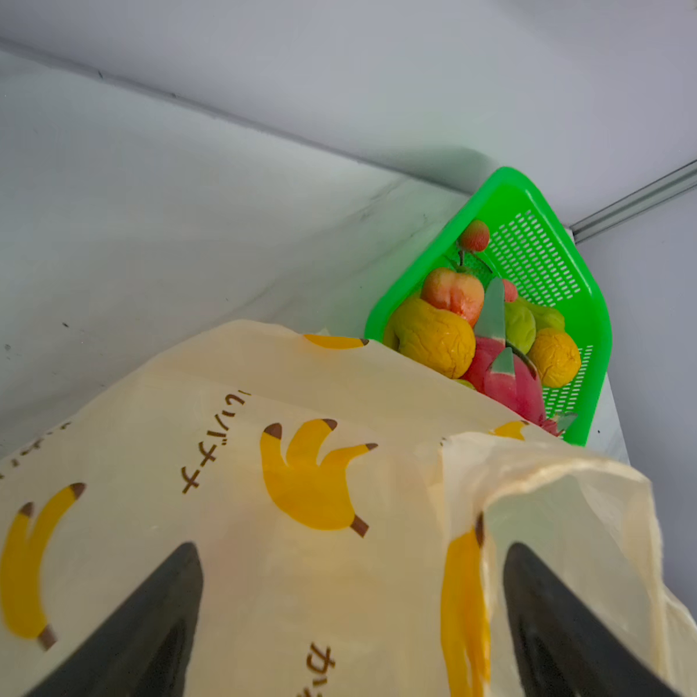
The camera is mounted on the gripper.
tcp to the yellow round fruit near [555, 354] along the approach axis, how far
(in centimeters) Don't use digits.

Thirty-four centimetres

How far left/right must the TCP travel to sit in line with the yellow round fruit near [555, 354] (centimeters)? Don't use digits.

Twenty-four centimetres right

